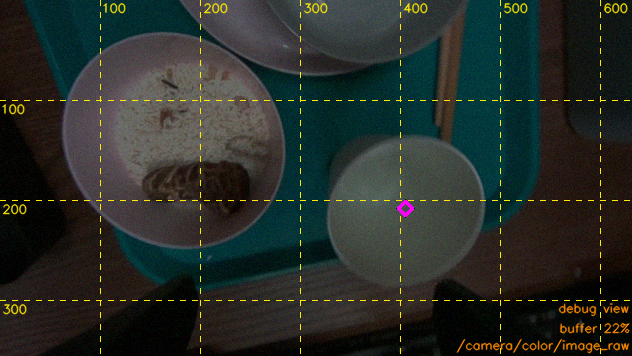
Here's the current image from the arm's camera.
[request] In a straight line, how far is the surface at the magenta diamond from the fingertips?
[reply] Around 12.0 cm.
